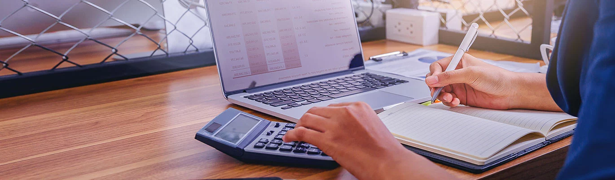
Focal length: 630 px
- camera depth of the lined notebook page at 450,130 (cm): 78
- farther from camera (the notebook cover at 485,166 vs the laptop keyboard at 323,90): laptop keyboard
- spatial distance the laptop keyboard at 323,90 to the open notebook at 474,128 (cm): 28
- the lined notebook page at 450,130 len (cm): 19
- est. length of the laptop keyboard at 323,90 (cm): 26
